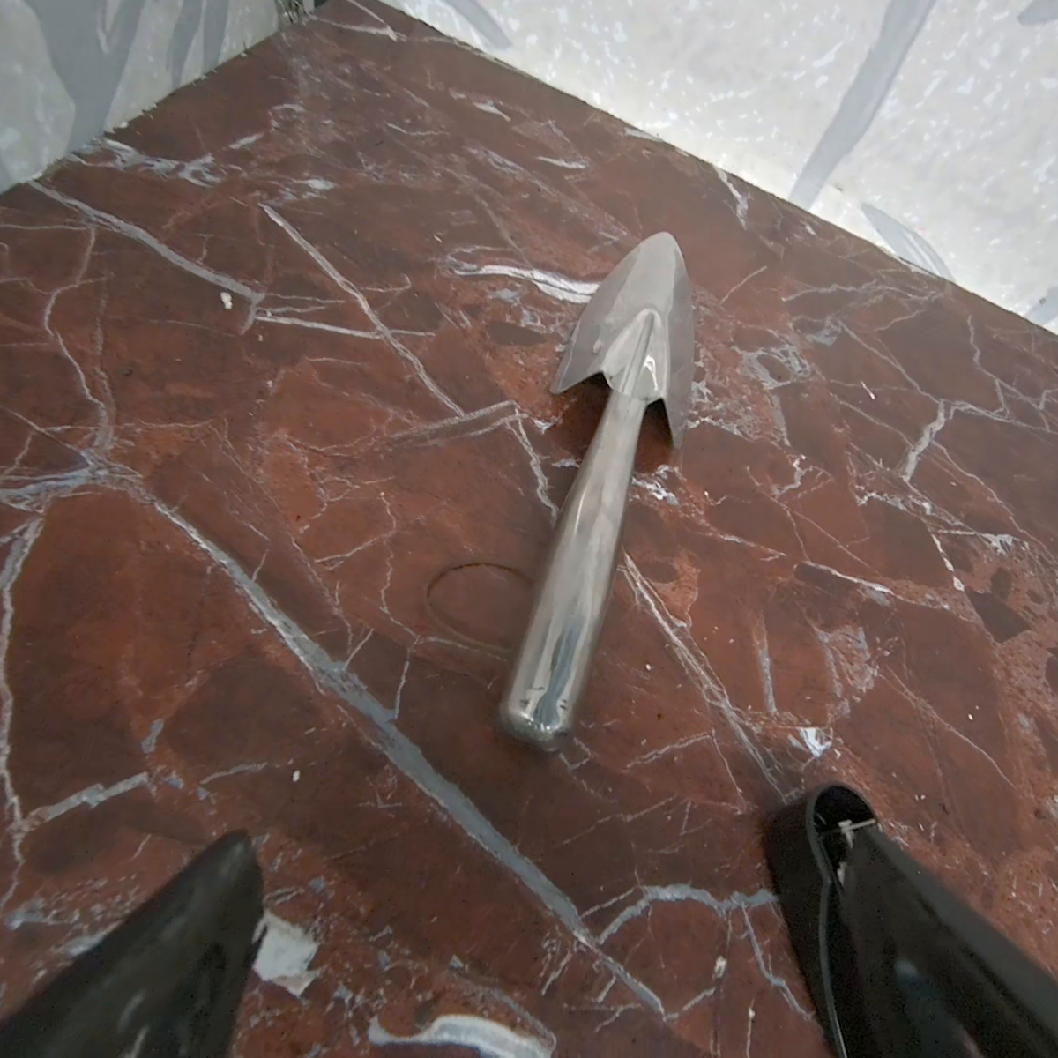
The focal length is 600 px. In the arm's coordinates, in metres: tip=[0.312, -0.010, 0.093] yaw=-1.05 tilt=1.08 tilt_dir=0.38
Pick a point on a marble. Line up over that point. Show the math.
Marble: at (139, 482)
Spot straight below the gripper: (464, 908)
Offset right in the picture ≈ -0.118 m
Offset up in the picture ≈ 0.112 m
Picture right, in the arm's axes = (cos(yaw), sin(yaw)) = (cos(-1.05), sin(-1.05)) = (0.498, -0.867)
Picture up, in the arm's axes = (-sin(yaw), cos(yaw)) = (0.867, 0.498)
Move = offset right · picture right + offset up · picture up = -0.118 · (0.498, -0.867) + 0.112 · (0.867, 0.498) = (0.038, 0.158) m
Goal = tip + move = (0.312, -0.010) + (0.038, 0.158) = (0.350, 0.148) m
Length of the move = √(0.038² + 0.158²) = 0.163 m
Already lined up (within 0.02 m)? 0.163 ≥ 0.02, so no
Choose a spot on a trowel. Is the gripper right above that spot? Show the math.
Trowel: at (634, 336)
Spot straight below the gripper: (464, 908)
Offset right in the picture ≈ 0.055 m
Offset up in the picture ≈ 0.202 m
Picture right, in the arm's axes = (cos(yaw), sin(yaw)) = (cos(-1.05), sin(-1.05)) = (0.498, -0.867)
Picture up, in the arm's axes = (-sin(yaw), cos(yaw)) = (0.867, 0.498)
Move = offset right · picture right + offset up · picture up = 0.055 · (0.498, -0.867) + 0.202 · (0.867, 0.498) = (0.203, 0.053) m
Goal = tip + move = (0.312, -0.010) + (0.203, 0.053) = (0.515, 0.043) m
Length of the move = √(0.203² + 0.053²) = 0.210 m
Lined up (within 0.02 m)? 0.210 ≥ 0.02, so no
